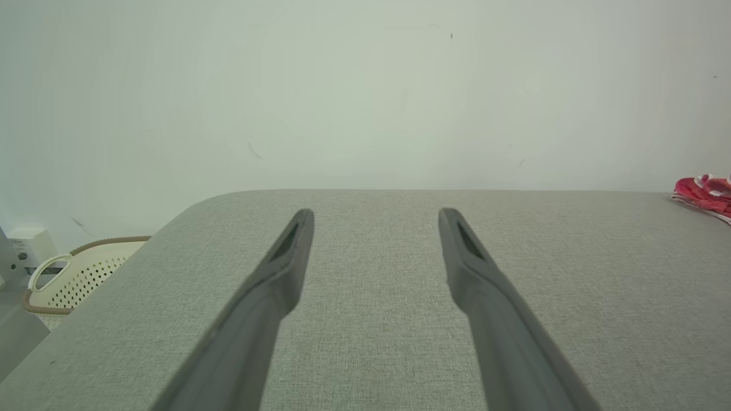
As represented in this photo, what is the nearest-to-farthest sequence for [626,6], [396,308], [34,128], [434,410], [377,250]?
1. [434,410]
2. [396,308]
3. [377,250]
4. [626,6]
5. [34,128]

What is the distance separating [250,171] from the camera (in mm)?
660

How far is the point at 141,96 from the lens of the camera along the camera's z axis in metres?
0.597

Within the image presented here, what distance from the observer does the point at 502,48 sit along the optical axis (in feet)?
1.826

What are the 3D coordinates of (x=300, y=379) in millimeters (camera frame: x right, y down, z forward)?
(-47, 123, 229)

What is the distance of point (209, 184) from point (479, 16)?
2.057 feet

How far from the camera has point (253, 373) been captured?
0.067m

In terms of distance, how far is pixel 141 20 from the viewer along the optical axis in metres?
0.541

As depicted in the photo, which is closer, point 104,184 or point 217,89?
point 217,89

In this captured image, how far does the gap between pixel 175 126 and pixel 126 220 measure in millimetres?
268

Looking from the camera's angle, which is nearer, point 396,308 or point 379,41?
point 396,308

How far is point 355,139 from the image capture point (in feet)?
2.068

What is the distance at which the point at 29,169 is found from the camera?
0.661 m

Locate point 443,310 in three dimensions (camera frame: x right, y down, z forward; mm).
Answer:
(66, 89, 273)

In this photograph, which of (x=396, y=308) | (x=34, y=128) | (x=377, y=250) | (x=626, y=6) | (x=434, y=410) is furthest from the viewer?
(x=34, y=128)

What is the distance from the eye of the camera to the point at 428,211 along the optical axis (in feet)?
1.403

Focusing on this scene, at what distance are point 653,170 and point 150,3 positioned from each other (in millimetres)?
1062

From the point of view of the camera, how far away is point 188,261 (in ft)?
1.156

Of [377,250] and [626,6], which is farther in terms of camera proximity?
[626,6]

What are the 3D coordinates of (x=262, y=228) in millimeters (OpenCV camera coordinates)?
(-131, 28, 400)

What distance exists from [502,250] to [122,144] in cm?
73.7

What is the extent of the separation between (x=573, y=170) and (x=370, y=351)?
63.0cm

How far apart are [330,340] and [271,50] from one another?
52.0 centimetres
